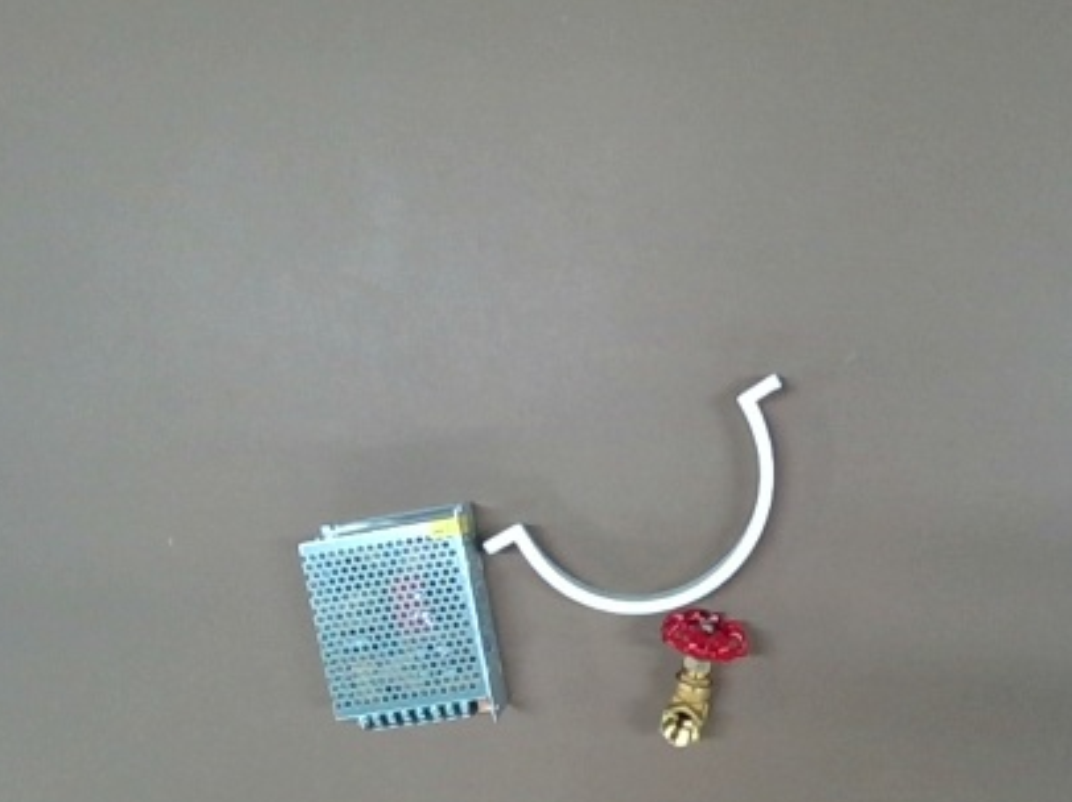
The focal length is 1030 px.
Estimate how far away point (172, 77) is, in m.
0.619
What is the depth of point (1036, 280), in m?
0.583
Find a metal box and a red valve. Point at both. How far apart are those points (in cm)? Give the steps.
Metal box: pixel (400, 610), depth ~ 60.4 cm
Red valve: pixel (701, 634), depth ~ 58.9 cm
Gap in the image plane ~ 17.7 cm
Depth gap = 60.4 - 58.9 = 1.5 cm
Straight-line distance = sqrt(gap in the image plane**2 + depth gap**2) = sqrt(17.7**2 + 1.5**2) = 17.8 cm
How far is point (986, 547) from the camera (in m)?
0.602
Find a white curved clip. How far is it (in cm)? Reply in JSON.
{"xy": [611, 602], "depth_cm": 60.8}
